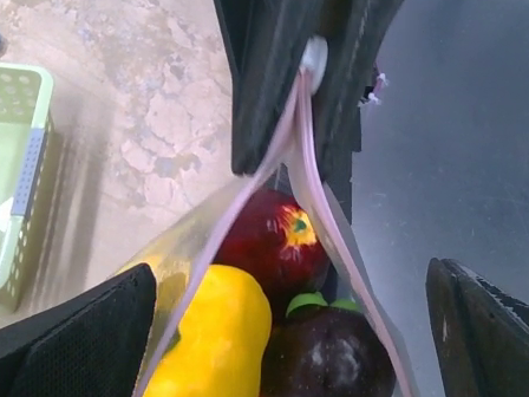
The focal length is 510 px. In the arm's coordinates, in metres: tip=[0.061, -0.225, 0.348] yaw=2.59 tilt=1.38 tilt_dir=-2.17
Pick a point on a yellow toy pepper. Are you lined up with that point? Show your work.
Yellow toy pepper: at (201, 392)
Going straight down, the gripper lands at: (261, 334)
Error right in the picture ≈ -0.023 m
Error up in the picture ≈ -0.026 m
Picture right, in the arm's axes = (cos(yaw), sin(yaw)) = (cos(2.59), sin(2.59)) = (-0.852, 0.524)
Picture up, in the arm's axes = (-sin(yaw), cos(yaw)) = (-0.524, -0.852)
Move = error right × picture right + error up × picture up = -0.023 × (-0.852, 0.524) + (-0.026) × (-0.524, -0.852) = (0.033, 0.010) m
New position = tip + move = (0.061, -0.225) + (0.033, 0.010) = (0.094, -0.215) m
Distance to move = √(0.033² + 0.010²) = 0.034 m
Lined up (within 0.02 m)? 0.034 ≥ 0.02, so no
